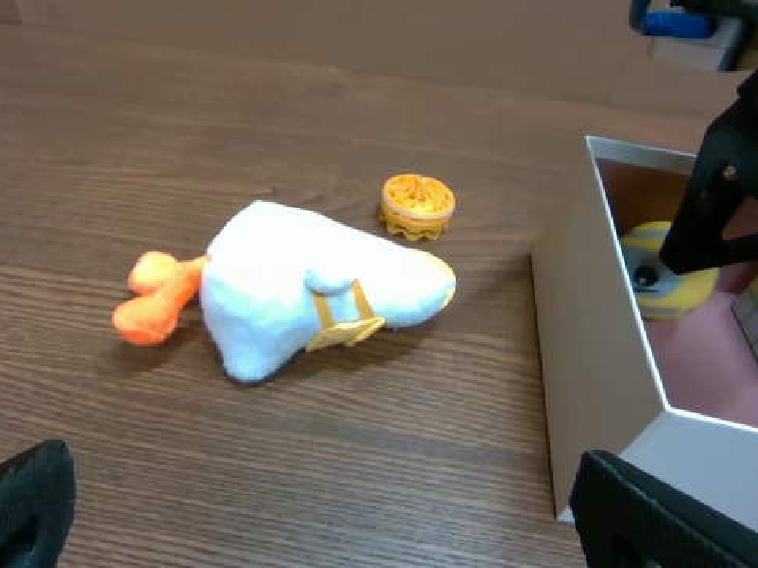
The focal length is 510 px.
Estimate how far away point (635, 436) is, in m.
0.175
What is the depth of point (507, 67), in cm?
54.3
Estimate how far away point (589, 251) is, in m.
0.253
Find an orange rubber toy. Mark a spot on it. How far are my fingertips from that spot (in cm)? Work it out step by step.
Where the fingertips would meet: pixel (322, 466), depth ≈ 9.5 cm
Orange rubber toy: pixel (165, 278), depth ≈ 25.4 cm
Ahead = object depth − fingertip depth = 25.4 − 9.5 = 15.9 cm
Right of the fingertips ≈ -8.0 cm
Down from the fingertips ≈ -3.7 cm
Straight-line distance = √(ahead² + right² + down²) = √(15.9² + (-8.0)² + (-3.7)²) = 18.2 cm
